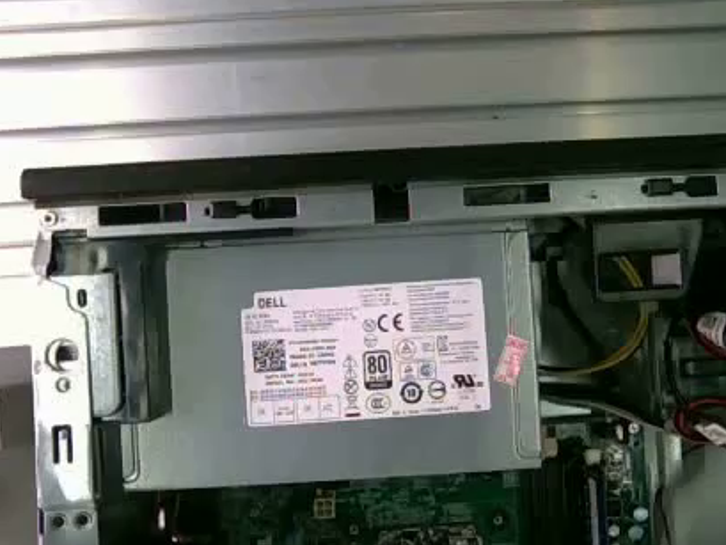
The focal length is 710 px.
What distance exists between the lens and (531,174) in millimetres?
219

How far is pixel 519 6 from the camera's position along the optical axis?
1.280ft

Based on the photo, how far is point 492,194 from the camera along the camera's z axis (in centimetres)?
22.0

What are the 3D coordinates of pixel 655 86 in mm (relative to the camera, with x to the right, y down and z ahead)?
(161, -102, 390)

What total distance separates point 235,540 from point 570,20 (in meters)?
0.33

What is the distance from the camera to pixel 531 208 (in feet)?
0.72

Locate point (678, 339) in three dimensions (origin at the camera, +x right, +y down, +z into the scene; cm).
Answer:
(15.0, 3.2, 33.3)

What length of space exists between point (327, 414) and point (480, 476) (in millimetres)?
169

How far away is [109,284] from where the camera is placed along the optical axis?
8.33 inches

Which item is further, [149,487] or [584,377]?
[584,377]

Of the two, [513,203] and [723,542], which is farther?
[723,542]

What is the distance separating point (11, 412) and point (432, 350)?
0.767 feet

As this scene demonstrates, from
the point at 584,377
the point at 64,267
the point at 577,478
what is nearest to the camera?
the point at 64,267

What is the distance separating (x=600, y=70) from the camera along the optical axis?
38.9 cm

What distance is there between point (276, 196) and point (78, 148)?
0.21 m

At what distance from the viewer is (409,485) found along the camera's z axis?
0.36 meters

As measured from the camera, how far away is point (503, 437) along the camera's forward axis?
22.4cm

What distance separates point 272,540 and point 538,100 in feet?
0.90

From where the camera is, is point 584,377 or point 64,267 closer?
point 64,267

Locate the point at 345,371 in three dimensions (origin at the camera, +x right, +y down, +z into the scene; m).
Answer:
(-0.006, 0.032, 0.224)

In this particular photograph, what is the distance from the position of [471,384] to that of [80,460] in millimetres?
122

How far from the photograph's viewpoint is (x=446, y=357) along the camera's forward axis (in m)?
0.23

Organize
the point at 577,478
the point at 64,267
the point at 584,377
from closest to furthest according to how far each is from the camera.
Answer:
1. the point at 64,267
2. the point at 577,478
3. the point at 584,377
